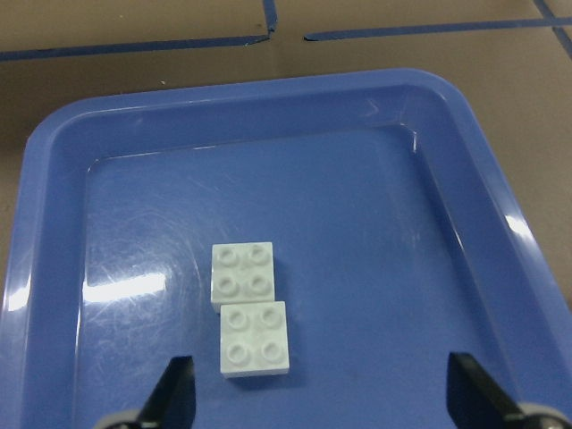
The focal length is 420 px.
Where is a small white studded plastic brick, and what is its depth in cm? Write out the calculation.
Position in the image: (253, 328)
Edges: (250, 304), (255, 374)
Span in the image = sqrt((255 - 250)**2 + (374 - 304)**2) = 70 px
Physical span ~ 3.3 cm
Distance from the camera = focal length * physical span / span in the image = 420 * 3.3 / 70 = 19.8 cm
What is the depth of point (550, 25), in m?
0.355
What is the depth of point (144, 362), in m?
0.210
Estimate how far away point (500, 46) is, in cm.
33.9
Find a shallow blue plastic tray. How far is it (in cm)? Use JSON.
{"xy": [409, 263], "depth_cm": 24.1}
